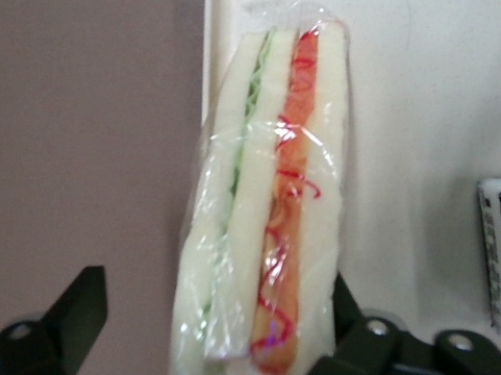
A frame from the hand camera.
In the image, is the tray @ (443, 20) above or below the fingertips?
above

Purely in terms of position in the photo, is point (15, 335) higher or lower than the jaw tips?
lower

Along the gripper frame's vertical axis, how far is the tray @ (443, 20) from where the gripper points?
10.0 cm up

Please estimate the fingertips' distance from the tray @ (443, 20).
about 14.5 cm

